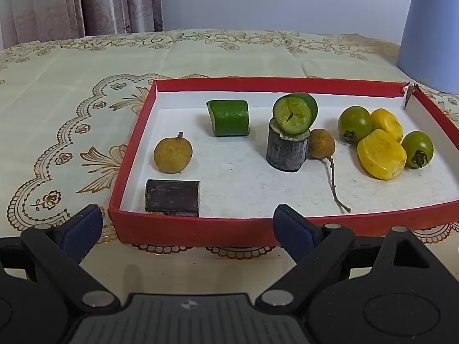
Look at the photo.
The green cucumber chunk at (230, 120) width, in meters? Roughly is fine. 0.03 meters
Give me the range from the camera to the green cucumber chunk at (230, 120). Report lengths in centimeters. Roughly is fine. 27 centimeters
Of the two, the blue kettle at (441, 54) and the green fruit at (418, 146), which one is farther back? the blue kettle
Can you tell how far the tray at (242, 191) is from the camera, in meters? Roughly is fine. 0.23 meters
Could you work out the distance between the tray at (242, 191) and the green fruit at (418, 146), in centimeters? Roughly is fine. 17 centimeters
